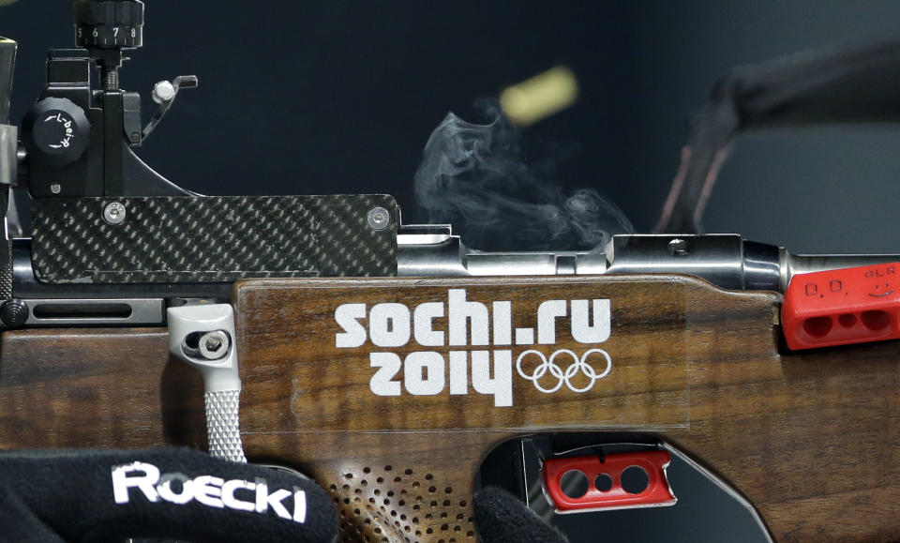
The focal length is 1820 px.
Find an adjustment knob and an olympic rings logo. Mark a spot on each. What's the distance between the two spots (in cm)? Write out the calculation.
Adjustment knob: pixel (55, 131), depth: about 43.0 cm
Olympic rings logo: pixel (562, 372), depth: about 42.9 cm
Offset across the image: about 13.3 cm
Depth offset = 43.0 - 42.9 = 0.1 cm
Straight-line distance = sqrt(offset across the image^2 + depth offset^2) = sqrt(13.3^2 + 0.1^2) = 13.3 cm
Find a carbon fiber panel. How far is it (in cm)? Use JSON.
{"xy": [212, 239], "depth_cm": 43.5}
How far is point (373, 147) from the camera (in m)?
0.54
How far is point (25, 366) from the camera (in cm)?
42.8
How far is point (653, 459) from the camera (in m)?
0.45
